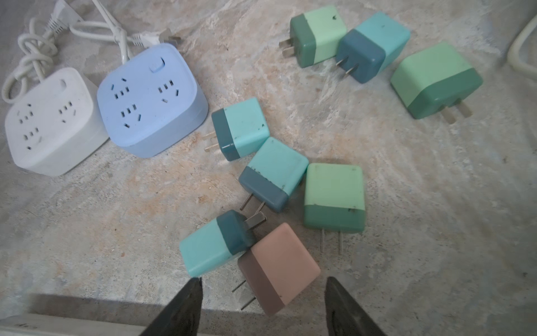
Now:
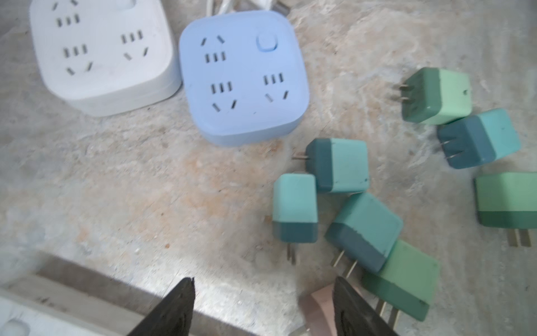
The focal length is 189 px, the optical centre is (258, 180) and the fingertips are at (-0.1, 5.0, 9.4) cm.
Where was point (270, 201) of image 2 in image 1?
[200, 184]
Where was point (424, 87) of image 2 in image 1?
[295, 32]
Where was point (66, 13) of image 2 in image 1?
[25, 114]
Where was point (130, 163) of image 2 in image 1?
[87, 200]
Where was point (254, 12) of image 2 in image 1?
[145, 50]
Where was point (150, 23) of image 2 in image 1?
[75, 93]
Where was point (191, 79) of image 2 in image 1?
[106, 114]
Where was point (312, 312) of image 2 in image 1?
[247, 264]
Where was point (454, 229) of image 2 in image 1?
[388, 136]
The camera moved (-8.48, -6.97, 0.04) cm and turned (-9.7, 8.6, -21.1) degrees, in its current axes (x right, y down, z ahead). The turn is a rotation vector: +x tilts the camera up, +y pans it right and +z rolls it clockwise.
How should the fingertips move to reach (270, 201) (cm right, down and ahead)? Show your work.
In image 1: (200, 184)
Lens distortion: small
With the camera's turn undone = (200, 184) rotated by (9.7, -8.6, 21.1) degrees = (175, 123)
Parallax in x = 175 − 270 = -95 px
Pixels from centre = 175 − 258 = -83 px
Depth = (focal length × move right − pixels from centre × move ahead) / parallax = (189 × (-8.48) − (-83) × 0.04) / (-95) = (-1602.72 − (-3.32)) / (-95) = -1599.4 / (-95) = 16.8 cm
Right of the camera ≈ 1.0 cm
Down from the camera ≈ 1.7 cm
From the fingertips = (right, down, depth) − fingertips = (1.0, 1.7, 16.8) − (-0.1, 5.0, 9.4) = (1.1, -3.3, 7.4) cm
Between the fingers? no
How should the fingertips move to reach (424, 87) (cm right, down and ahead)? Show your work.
In image 1: (295, 32)
Lens distortion: small
With the camera's turn undone = (295, 32) rotated by (9.7, -8.6, 21.1) degrees = (332, 3)
Parallax in x = 332 − 424 = -92 px
Pixels from centre = 332 − 258 = 74 px
Depth = (focal length × move right − pixels from centre × move ahead) / parallax = (189 × (-8.48) − 74 × 0.04) / (-92) = (-1602.72 − 2.96) / (-92) = -1605.68 / (-92) = 17.5 cm
Right of the camera ≈ 15.4 cm
Down from the camera ≈ -8.1 cm
From the fingertips = (right, down, depth) − fingertips = (15.4, -8.1, 17.5) − (-0.1, 5.0, 9.4) = (15.5, -13.1, 8.1) cm
Between the fingers? no
